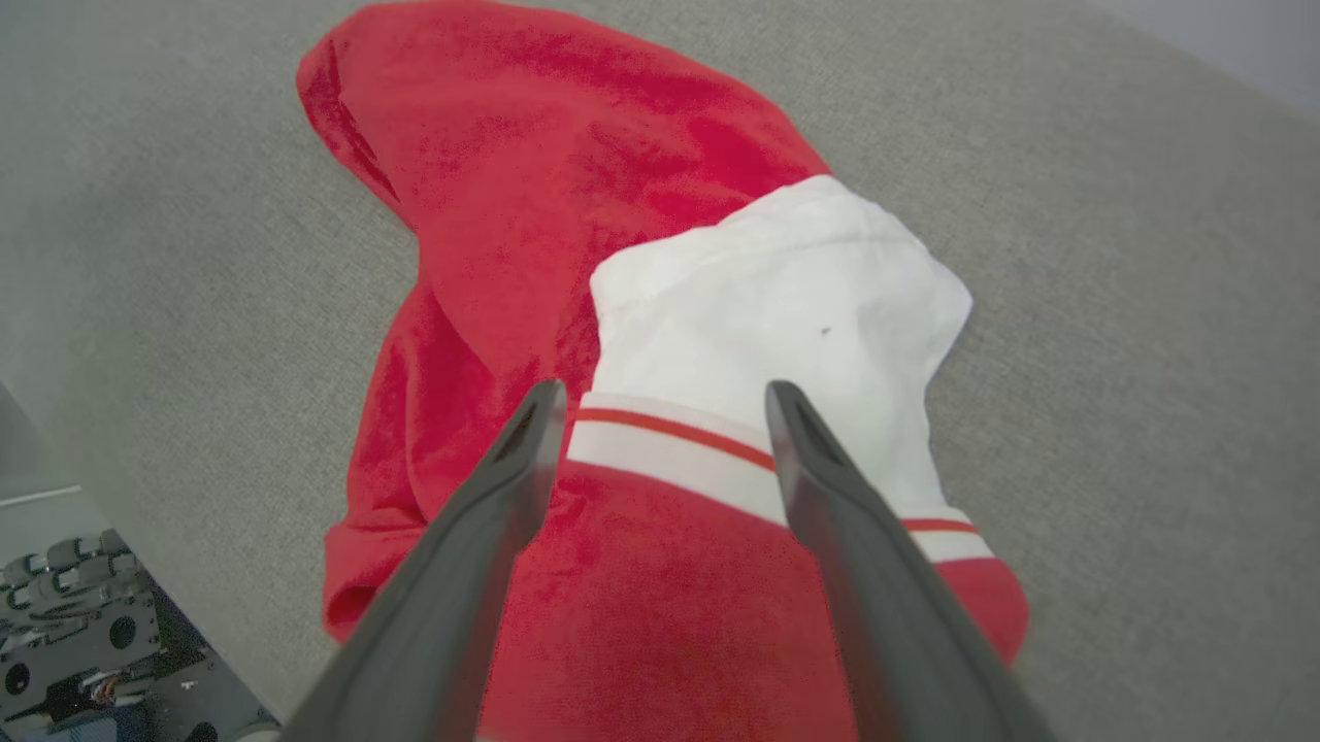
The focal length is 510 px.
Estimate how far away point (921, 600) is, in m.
0.062
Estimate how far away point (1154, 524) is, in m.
0.163
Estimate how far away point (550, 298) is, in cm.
16.6
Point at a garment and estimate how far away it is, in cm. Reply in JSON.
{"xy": [552, 142], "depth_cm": 18.6}
